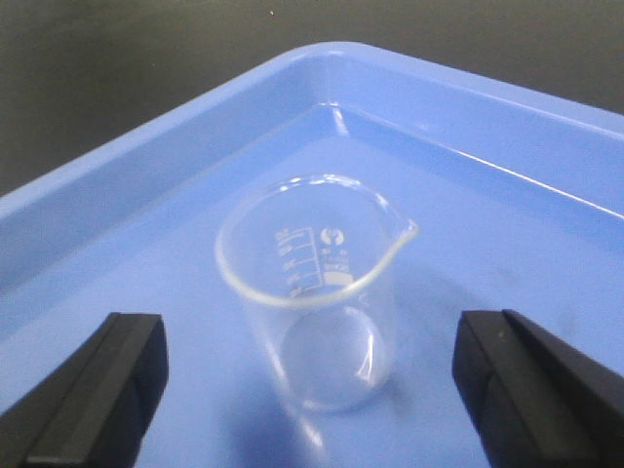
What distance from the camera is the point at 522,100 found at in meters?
0.21

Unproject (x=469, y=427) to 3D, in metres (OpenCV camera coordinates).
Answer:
(0.049, 0.065, 0.152)

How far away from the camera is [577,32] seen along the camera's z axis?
1.167 feet

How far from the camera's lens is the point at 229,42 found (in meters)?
0.42

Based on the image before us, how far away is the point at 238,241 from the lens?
167 mm

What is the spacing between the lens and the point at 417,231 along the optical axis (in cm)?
21.1

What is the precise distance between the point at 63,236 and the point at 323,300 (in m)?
0.13

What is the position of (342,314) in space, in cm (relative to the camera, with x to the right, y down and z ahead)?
(1.2, 3.7, 18.8)

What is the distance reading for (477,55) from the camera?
346 millimetres

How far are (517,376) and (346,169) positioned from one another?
180 millimetres

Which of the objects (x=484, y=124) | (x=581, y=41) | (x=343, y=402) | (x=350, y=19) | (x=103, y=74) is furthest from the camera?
(x=350, y=19)

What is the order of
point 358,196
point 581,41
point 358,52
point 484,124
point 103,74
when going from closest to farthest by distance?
1. point 358,196
2. point 484,124
3. point 358,52
4. point 581,41
5. point 103,74

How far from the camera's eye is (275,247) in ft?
0.62

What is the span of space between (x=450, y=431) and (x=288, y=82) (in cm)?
19.2

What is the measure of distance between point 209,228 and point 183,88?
164mm

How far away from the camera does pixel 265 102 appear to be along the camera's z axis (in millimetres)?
263

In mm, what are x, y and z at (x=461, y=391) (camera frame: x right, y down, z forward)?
(32, 37, 104)

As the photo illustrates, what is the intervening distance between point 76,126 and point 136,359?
0.941 ft

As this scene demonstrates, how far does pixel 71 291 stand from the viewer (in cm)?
21.3

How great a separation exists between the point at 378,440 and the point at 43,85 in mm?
377

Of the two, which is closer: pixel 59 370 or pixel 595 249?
pixel 59 370

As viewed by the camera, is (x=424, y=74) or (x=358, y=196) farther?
(x=424, y=74)

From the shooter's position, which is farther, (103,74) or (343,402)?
(103,74)
